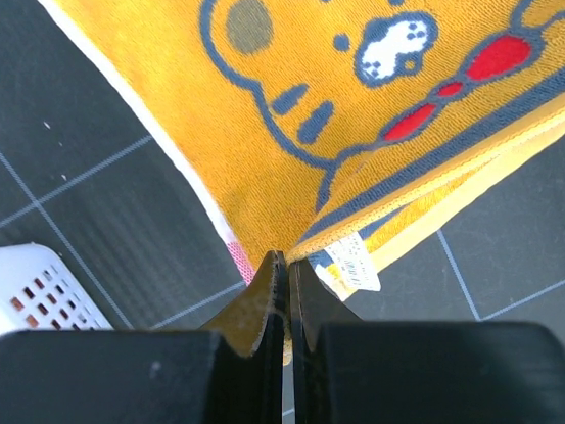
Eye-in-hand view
Question: Looking at this photo, what's the depth of the point at [197, 291]? Tell me briefly.
Answer: About 26.8 centimeters from the camera.

Question: How far is the point at [8, 300] from me, looking through this camera? Tell me briefly.
Answer: Maybe 17.9 centimeters.

Question: Which of the point at [472, 229] or the point at [315, 136] is the shorter distance from the camera? Answer in a sentence.
Answer: The nearer one is the point at [315, 136].

Question: Tell me how far it is between the point at [73, 263] and the point at [130, 48]. Tell me briefly.
Answer: Estimated: 14.0 centimeters.

Question: Say the depth of the point at [130, 48]. Answer in a sentence.
Answer: That's 21.2 centimeters.

Question: What depth would a depth sensor at the camera report for the point at [390, 172]? Answer in a sentence.
Answer: It's about 15.5 centimeters away.

